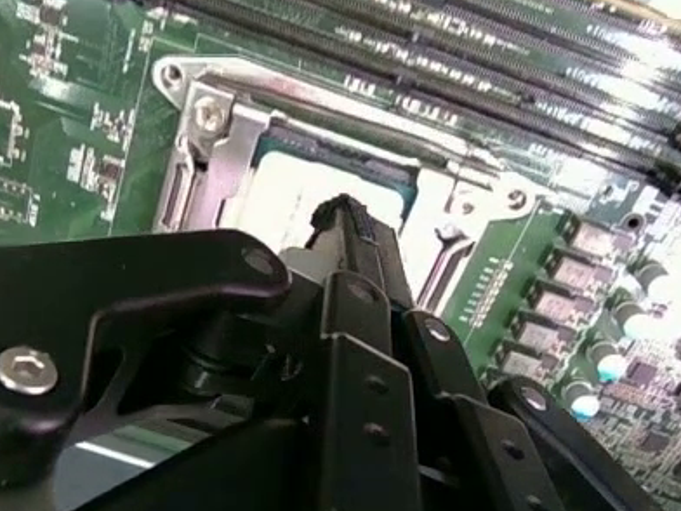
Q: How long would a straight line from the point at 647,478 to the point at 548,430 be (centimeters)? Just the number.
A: 13
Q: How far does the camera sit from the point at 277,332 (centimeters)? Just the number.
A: 11
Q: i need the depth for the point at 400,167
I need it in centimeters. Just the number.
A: 18
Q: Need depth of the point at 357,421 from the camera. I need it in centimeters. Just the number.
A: 8
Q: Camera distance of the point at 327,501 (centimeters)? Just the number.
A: 7
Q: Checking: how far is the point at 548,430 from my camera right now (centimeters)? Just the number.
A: 12
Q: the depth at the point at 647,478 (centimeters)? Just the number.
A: 22
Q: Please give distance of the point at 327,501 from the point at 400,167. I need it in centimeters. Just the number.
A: 12
